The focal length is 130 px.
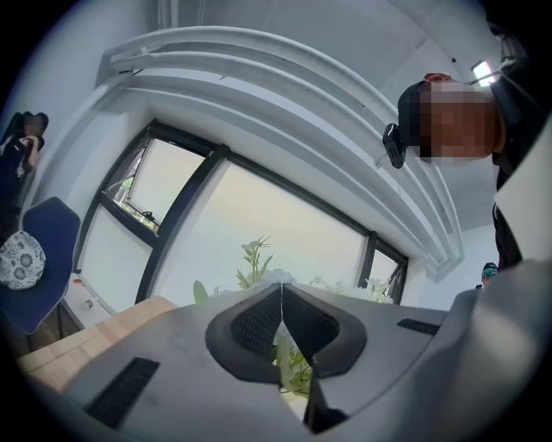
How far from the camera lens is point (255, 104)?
2.344 ft

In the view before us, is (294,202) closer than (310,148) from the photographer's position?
No

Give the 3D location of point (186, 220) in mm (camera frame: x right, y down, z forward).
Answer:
(-658, 3, 833)

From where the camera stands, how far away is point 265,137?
742mm

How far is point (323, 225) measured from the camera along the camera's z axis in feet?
3.671

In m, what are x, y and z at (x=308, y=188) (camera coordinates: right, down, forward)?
(0.251, -0.257, 1.029)

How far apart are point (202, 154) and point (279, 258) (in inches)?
40.24

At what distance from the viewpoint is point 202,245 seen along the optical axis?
0.832 m

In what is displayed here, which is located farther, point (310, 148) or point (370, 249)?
point (370, 249)

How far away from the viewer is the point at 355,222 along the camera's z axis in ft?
3.795

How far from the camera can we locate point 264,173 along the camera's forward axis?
100.5 centimetres

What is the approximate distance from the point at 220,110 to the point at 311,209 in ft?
3.451

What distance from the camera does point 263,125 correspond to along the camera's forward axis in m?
0.781

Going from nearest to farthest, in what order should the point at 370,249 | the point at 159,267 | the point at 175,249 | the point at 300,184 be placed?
the point at 159,267, the point at 175,249, the point at 300,184, the point at 370,249

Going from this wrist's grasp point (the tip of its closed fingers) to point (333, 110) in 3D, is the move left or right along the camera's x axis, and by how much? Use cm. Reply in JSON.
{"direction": "right", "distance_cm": 31.1}

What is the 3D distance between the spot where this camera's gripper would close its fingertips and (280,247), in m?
0.878

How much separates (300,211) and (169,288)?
1.167m

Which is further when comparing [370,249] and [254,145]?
[370,249]

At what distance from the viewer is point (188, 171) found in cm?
87.5

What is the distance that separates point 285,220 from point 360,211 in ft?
2.124

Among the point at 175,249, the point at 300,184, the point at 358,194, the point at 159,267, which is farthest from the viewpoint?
the point at 300,184

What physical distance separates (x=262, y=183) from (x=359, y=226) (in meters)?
1.012

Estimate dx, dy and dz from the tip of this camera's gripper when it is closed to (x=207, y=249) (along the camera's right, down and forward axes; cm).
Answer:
(-49.9, 15.0, 72.7)

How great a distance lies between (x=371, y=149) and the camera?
680mm

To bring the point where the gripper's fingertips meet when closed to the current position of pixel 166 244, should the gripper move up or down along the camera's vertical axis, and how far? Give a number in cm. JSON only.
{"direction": "down", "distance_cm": 10.6}

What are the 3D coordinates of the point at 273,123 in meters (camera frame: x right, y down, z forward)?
(-0.026, -0.684, 0.791)

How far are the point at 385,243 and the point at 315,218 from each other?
36.70 inches
